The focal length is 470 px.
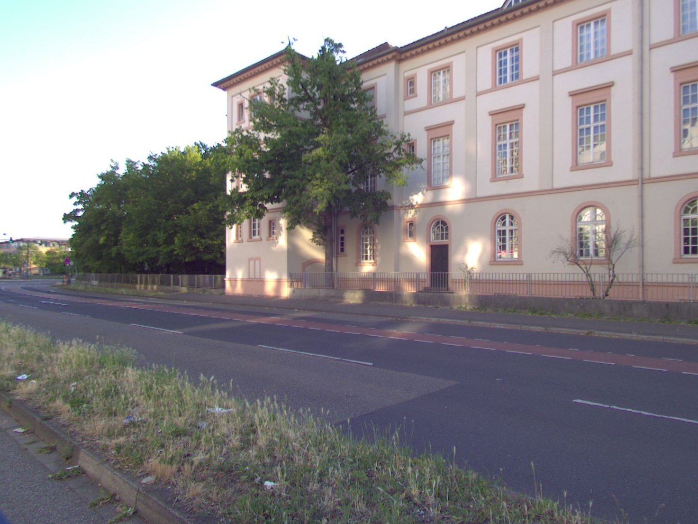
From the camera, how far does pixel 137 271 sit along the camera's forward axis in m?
49.4

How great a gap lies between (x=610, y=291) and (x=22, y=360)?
741 inches

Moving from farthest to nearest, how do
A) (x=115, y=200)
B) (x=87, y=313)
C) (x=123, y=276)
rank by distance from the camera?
(x=123, y=276) > (x=115, y=200) > (x=87, y=313)

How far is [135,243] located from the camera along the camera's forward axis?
35.7 m

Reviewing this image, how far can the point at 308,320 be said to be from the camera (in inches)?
617

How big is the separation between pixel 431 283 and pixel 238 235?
12032mm

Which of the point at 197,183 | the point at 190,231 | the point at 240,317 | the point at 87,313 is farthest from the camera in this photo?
the point at 197,183

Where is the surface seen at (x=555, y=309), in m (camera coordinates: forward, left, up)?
(15.78, -6.88, -1.55)

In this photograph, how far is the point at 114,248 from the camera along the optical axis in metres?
37.9

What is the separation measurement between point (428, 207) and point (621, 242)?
354 inches

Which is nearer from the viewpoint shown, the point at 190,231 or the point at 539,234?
the point at 539,234

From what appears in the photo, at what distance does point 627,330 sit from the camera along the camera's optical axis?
12.3 m

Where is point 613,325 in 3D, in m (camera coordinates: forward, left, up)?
(13.26, -7.42, -1.71)

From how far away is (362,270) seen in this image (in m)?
26.6

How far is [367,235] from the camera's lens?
87.0 ft

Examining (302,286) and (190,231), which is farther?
(190,231)

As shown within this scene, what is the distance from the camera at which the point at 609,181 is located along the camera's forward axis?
18.6 m

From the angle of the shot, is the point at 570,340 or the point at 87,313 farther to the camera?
the point at 87,313

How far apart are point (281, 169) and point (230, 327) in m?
13.4

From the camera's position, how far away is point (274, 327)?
13.1 metres

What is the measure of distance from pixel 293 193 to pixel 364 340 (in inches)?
507

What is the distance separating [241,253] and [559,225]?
56.8 ft

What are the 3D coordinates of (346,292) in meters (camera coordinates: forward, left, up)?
(22.30, 0.15, -1.42)
